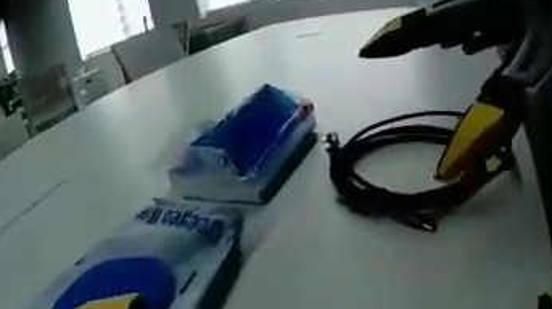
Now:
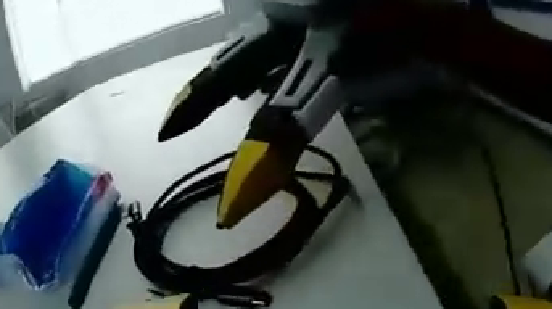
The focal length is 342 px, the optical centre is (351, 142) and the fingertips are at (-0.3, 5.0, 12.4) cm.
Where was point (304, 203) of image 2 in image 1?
[478, 167]
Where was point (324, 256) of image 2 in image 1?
[485, 212]
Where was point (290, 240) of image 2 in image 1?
[463, 189]
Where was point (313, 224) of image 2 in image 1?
[480, 182]
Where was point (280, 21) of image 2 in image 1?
out of view
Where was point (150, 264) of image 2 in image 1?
[341, 181]
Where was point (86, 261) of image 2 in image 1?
[281, 168]
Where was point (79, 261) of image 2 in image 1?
[276, 167]
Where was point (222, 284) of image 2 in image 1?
[402, 207]
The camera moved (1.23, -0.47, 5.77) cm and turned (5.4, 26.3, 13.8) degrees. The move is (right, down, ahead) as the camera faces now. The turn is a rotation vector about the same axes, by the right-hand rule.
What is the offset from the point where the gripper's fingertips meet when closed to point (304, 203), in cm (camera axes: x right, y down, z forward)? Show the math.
Same point in image 1: (478, 167)
Lens distortion: too large to triangulate
Depth by eye: about 20.7 cm
Right of the camera = (x - centre x) * depth / focal length = (304 - 351) * 20.7 / 342 = -2.8 cm
Down from the camera = (y - centre y) * depth / focal length = (203 - 142) * 20.7 / 342 = 3.7 cm
Offset = (right, down, depth) - fingertips = (-2.8, 3.7, 20.7) - (-0.3, 5.0, 12.4) = (-2.5, -1.3, 8.3) cm
Between the fingers? no
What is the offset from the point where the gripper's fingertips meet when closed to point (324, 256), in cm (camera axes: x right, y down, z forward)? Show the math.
Same point in image 1: (485, 212)
Lens distortion: too large to triangulate
Depth by eye: about 17.4 cm
Right of the camera: about -1.5 cm
Down from the camera: about 6.0 cm
Offset = (right, down, depth) - fingertips = (-1.5, 6.0, 17.4) - (-0.3, 5.0, 12.4) = (-1.2, 1.0, 5.0) cm
Between the fingers? no
